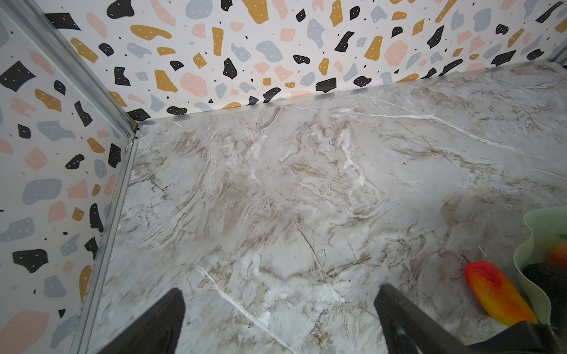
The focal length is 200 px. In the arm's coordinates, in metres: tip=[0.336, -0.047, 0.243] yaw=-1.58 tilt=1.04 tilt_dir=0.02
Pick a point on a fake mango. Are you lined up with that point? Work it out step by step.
Fake mango: pixel (503, 303)
Spot straight below the gripper: (287, 314)
Error right in the image: about 0.281 m
Error up in the image: about 0.009 m
Image right, in the arm's axes = (cos(yaw), sin(yaw)) = (cos(-1.58), sin(-1.58)) = (-0.009, -1.000)
Image up, in the arm's axes = (-sin(yaw), cos(yaw)) = (1.000, -0.009)
Move = error right * image right + error up * image up = 0.281 * (-0.009, -1.000) + 0.009 * (1.000, -0.009) = (0.006, -0.281) m
Target = tip + move = (0.336, -0.047) + (0.006, -0.281) = (0.342, -0.328) m
Length of the move = sqrt(0.006^2 + (-0.281)^2) = 0.281 m
Lined up (within 0.02 m)? 0.281 >= 0.02, so no
